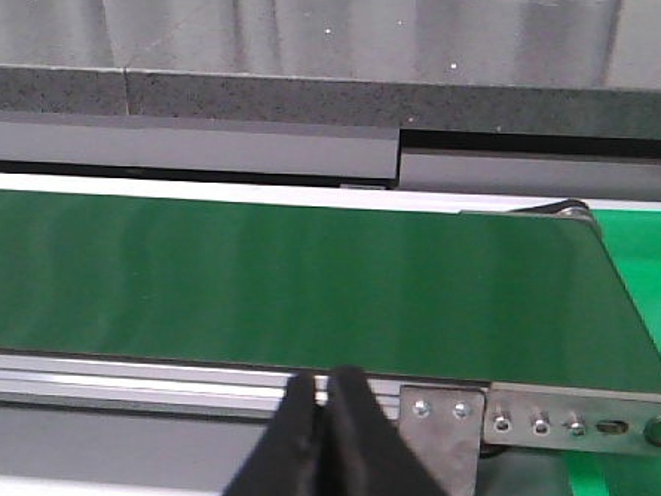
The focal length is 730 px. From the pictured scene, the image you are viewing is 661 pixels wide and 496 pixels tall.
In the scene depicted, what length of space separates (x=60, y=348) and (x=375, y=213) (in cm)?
18.8

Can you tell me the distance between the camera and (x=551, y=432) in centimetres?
29.1

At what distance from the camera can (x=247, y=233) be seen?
15.49 inches

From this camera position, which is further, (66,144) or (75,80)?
(66,144)

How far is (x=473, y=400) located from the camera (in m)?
0.291

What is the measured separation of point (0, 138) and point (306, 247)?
0.369 meters

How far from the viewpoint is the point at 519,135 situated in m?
0.601

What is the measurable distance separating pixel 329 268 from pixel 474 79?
0.272 meters

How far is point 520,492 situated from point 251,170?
1.210 ft

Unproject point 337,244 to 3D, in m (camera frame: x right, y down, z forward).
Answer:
(0.004, -0.002, 0.386)

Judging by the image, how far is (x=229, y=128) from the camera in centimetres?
60.2

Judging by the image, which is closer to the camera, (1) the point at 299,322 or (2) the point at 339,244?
(1) the point at 299,322

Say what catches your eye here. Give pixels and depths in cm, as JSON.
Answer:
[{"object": "belt", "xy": [222, 281], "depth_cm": 35.2}]

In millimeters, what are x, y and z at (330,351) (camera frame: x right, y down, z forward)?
(0, 43, 307)

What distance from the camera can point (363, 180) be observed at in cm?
62.2

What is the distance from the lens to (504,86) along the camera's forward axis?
55.4cm

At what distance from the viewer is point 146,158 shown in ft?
2.034

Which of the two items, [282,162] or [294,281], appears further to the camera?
[282,162]
